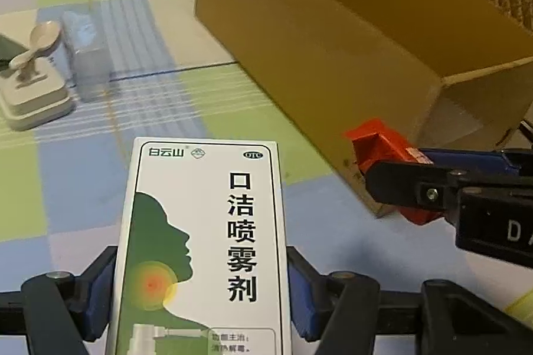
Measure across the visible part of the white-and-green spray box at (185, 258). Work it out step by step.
Actual size ≈ 5.4 cm
Opposite edges: (116, 261), (286, 254)
Apparent size = √((286 − 116)² + (261 − 254)²) = 170 px
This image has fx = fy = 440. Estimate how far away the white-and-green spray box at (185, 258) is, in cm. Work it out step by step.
Distance from the camera = focal length × actual size / apparent size = 440 × 5.4 / 170 = 14.0 cm
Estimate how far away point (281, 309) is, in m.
0.12
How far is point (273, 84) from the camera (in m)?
0.41
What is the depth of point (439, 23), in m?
0.44
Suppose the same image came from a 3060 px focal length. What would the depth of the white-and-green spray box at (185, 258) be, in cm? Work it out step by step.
Distance from the camera = focal length × actual size / apparent size = 3060 × 5.4 / 170 = 97.2 cm
